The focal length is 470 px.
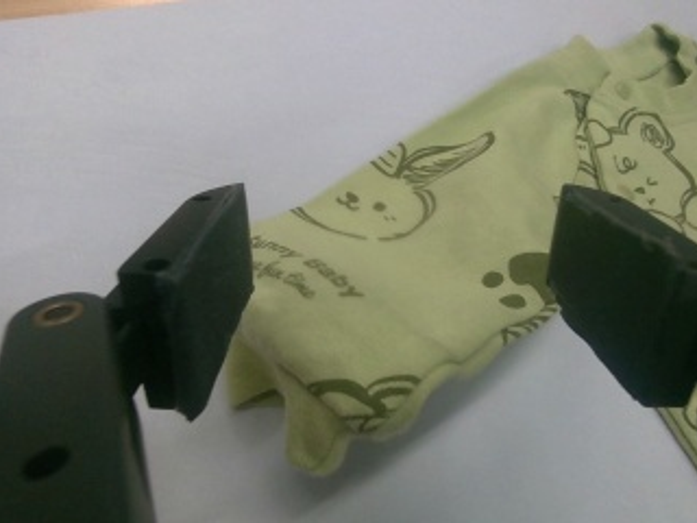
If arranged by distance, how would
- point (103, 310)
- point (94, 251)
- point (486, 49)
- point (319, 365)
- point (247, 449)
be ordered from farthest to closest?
point (486, 49)
point (94, 251)
point (247, 449)
point (319, 365)
point (103, 310)

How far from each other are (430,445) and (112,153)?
0.155m

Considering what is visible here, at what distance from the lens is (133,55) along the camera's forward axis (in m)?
0.207

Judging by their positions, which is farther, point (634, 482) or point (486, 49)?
point (486, 49)

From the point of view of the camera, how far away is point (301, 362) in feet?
0.361

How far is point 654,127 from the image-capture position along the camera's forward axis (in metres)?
0.224

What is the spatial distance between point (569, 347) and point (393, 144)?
11.0 centimetres

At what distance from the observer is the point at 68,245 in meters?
0.161

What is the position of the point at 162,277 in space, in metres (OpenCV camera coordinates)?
(-0.029, 0.003, 0.075)

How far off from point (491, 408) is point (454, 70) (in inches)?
6.57

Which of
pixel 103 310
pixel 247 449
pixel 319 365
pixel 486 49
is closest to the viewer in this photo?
pixel 103 310

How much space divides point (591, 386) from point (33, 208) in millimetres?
206

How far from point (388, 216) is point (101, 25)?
15.6cm

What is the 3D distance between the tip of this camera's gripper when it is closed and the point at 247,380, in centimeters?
6.7

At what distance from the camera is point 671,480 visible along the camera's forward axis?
15.6cm

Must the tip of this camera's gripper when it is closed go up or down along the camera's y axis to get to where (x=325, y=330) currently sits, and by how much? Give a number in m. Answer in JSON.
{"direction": "down", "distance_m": 0.021}

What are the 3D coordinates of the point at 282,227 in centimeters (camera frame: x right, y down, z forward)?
(-2.4, -1.2, 17.3)

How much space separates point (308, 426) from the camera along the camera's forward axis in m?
0.110

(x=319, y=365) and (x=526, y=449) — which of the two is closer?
(x=319, y=365)

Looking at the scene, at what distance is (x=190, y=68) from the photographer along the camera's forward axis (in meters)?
0.208

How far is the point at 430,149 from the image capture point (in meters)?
0.191

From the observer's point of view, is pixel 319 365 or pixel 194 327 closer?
pixel 194 327

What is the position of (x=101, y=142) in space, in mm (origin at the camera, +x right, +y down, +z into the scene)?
(-94, -45, 183)

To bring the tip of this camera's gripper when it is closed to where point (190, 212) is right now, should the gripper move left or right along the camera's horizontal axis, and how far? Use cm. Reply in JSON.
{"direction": "left", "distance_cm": 4.1}

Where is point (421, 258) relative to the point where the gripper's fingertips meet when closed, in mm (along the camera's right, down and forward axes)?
(15, 4, 53)

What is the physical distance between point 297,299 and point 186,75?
0.451 ft

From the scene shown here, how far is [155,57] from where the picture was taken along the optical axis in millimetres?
208
